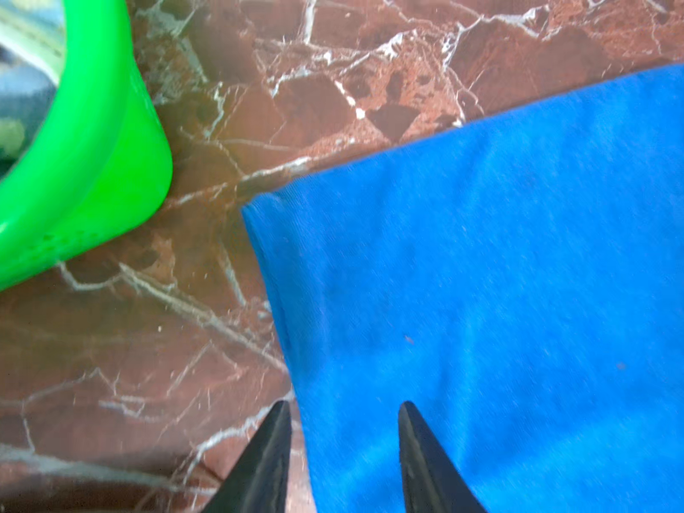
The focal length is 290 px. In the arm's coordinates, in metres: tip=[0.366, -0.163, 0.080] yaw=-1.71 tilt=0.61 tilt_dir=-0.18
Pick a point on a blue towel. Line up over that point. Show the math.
Blue towel: at (511, 275)
Where the gripper would land: (340, 370)
Gap right in the image ≈ 0.099 m
Gap up in the image ≈ 0.048 m
Image right, in the arm's axes = (cos(yaw), sin(yaw)) = (cos(-1.71), sin(-1.71)) = (-0.139, -0.990)
Image up, in the arm's axes = (-sin(yaw), cos(yaw)) = (0.990, -0.139)
Move = gap right × image right + gap up × image up = 0.099 × (-0.139, -0.990) + 0.048 × (0.990, -0.139) = (0.034, -0.105) m
Target = tip + move = (0.366, -0.163) + (0.034, -0.105) = (0.400, -0.268) m
Distance to move = √(0.034² + (-0.105)²) = 0.110 m
Lined up to begin with (within 0.02 m)? 0.110 ≥ 0.02, so no
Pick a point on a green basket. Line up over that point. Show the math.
Green basket: at (86, 186)
Where the gripper would land: (340, 370)
Gap right in the image ≈ -0.072 m
Gap up in the image ≈ 0.067 m
Image right, in the arm's axes = (cos(yaw), sin(yaw)) = (cos(-1.71), sin(-1.71)) = (-0.139, -0.990)
Image up, in the arm's axes = (-sin(yaw), cos(yaw)) = (0.990, -0.139)
Move = gap right × image right + gap up × image up = -0.072 × (-0.139, -0.990) + 0.067 × (0.990, -0.139) = (0.076, 0.062) m
Target = tip + move = (0.366, -0.163) + (0.076, 0.062) = (0.442, -0.101) m
Distance to move = √(0.076² + 0.062²) = 0.098 m
Lined up to begin with (within 0.02 m)? 0.098 ≥ 0.02, so no
